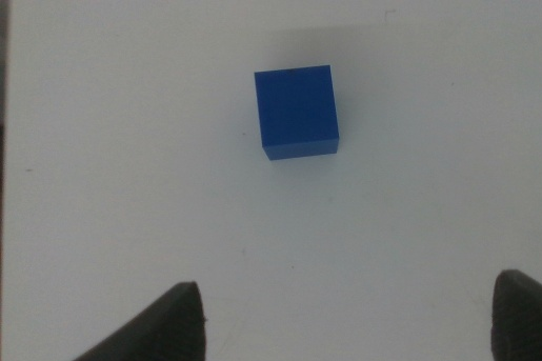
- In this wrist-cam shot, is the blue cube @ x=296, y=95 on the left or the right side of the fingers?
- Horizontally, the blue cube @ x=296, y=95 is offset from the gripper to the left.
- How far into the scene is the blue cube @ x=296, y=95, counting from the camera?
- Relative to the camera, the blue cube @ x=296, y=95 sits at a depth of 0.31 metres.
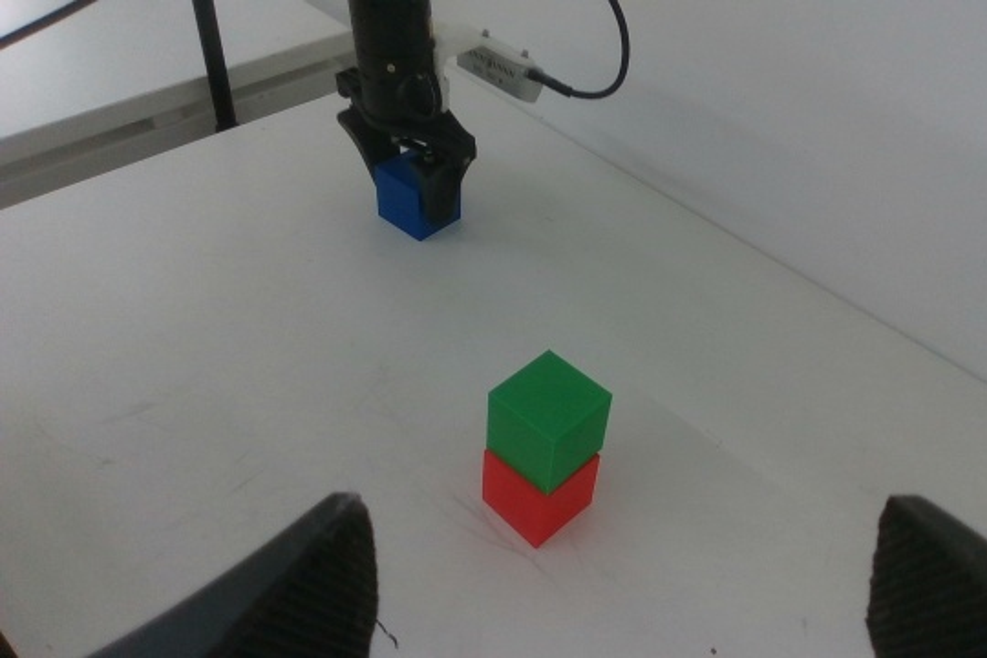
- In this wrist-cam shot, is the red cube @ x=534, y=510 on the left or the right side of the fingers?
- Horizontally, the red cube @ x=534, y=510 is offset from the gripper to the left.
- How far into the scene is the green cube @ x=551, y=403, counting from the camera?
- Relative to the camera, the green cube @ x=551, y=403 sits at a depth of 0.46 metres.
